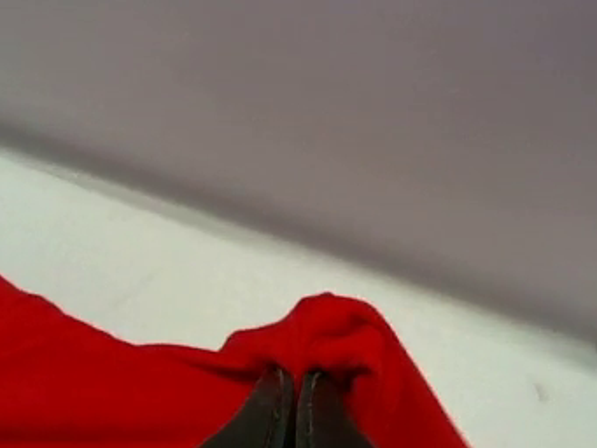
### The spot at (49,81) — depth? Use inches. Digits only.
13.8

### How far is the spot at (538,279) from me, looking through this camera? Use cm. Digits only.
32.2

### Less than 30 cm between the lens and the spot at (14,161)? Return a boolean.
false

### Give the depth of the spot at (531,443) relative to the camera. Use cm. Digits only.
31.9

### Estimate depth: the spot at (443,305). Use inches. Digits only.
14.2

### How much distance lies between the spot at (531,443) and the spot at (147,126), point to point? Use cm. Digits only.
24.4

